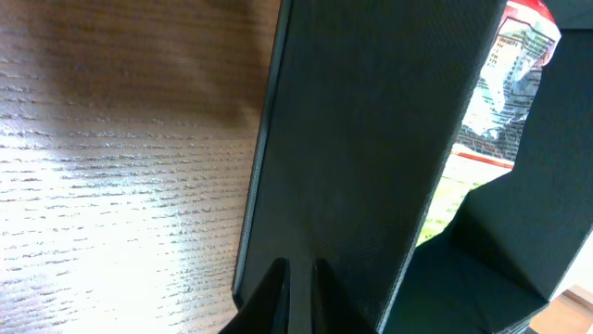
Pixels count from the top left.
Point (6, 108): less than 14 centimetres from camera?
yes
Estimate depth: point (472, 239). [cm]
I'd estimate 23.7 centimetres.
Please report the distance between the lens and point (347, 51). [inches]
I'd say 3.3 inches.
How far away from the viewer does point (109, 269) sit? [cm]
It's about 11.9 centimetres away.
